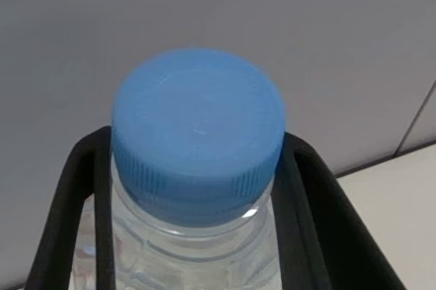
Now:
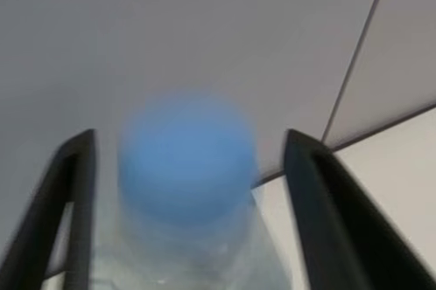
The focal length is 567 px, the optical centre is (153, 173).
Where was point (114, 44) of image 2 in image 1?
[258, 67]
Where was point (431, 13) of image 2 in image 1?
out of view
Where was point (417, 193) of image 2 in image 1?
out of view
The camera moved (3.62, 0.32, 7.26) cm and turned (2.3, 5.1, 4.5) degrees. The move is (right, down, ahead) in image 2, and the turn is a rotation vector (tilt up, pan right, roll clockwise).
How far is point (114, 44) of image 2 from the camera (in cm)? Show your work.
In image 1: (258, 67)
Lens distortion: small
Without the rotation = (258, 67) rotated by (-2.3, -5.1, -4.5) degrees = (198, 86)
Parallax in x = 198 − 114 = 84 px
Pixels from centre = 198 − 153 = 45 px
Depth = (focal length × move right − pixels from centre × move ahead) ÷ parallax = (567 × 3.62 − 45 × 7.26) ÷ 84 = (2052.54 − 326.7) ÷ 84 = 1725.84 ÷ 84 = 20.5 cm
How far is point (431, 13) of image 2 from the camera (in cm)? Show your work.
In image 1: out of view, so can't triangulate
Depth ≈ 29.3 cm
